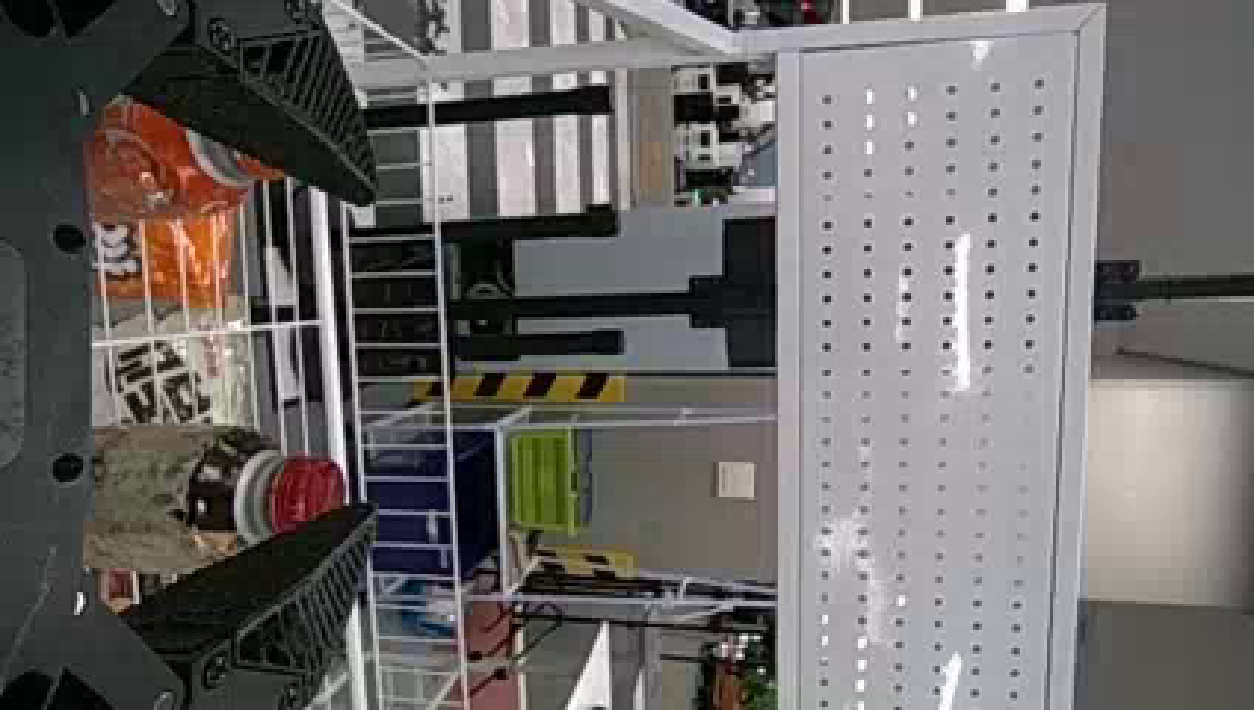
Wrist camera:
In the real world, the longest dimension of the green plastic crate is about 0.29 m.
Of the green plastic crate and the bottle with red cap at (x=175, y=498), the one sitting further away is the green plastic crate.
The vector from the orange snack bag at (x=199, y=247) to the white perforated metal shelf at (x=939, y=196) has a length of 0.50 m.
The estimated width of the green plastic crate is 0.20 m.
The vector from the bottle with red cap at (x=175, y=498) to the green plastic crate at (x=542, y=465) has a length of 1.68 m.
